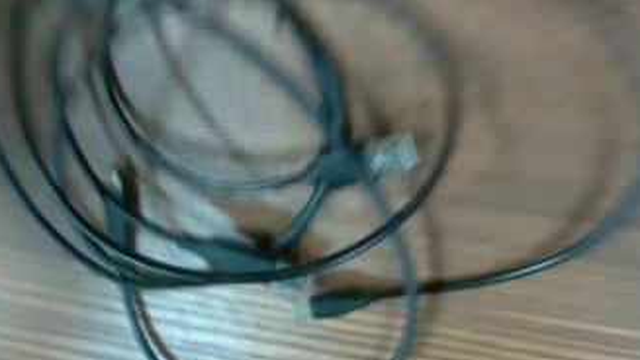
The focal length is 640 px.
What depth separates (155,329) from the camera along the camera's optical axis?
270mm

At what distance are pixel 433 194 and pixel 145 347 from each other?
145 millimetres

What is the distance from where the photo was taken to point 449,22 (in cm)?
20.0

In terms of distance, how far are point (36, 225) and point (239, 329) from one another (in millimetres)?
101

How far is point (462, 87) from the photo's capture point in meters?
0.205

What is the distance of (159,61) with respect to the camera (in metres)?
0.228

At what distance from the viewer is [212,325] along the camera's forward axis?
26.1cm

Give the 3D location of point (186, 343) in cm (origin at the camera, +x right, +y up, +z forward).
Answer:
(-5.8, -7.1, 26.8)

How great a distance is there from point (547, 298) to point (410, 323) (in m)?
0.046

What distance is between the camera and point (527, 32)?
19.6cm

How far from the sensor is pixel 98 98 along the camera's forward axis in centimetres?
23.9

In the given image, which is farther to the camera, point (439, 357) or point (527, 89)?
point (439, 357)

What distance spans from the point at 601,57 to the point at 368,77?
6.7cm

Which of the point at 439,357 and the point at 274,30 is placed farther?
the point at 439,357

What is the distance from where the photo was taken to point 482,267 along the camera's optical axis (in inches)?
8.79

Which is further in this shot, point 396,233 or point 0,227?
point 0,227

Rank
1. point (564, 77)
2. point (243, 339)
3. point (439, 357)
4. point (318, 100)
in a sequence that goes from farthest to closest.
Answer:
point (243, 339), point (439, 357), point (318, 100), point (564, 77)

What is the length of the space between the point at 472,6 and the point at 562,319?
4.28 inches

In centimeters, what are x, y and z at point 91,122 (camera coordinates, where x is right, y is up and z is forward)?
(-9.0, 2.3, 24.3)

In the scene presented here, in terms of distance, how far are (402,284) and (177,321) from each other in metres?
0.099

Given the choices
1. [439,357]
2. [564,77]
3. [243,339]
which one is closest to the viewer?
[564,77]

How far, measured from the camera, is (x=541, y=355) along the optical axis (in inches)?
9.01

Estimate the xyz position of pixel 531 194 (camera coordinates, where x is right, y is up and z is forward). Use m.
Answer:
(0.067, -0.005, 0.211)
